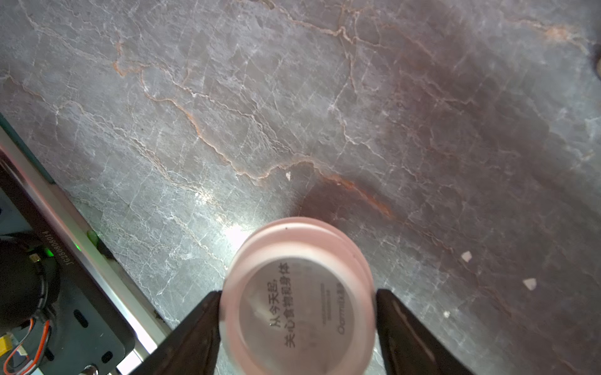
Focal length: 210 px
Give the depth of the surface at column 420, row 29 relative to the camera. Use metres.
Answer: roughly 0.156 metres
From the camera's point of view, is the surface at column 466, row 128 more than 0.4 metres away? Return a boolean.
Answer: false
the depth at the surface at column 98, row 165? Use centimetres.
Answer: roughly 17.4 centimetres
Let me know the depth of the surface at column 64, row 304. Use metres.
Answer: roughly 0.166 metres
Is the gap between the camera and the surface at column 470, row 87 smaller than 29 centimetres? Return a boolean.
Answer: true
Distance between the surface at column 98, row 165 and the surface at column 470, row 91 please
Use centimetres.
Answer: roughly 29.5 centimetres
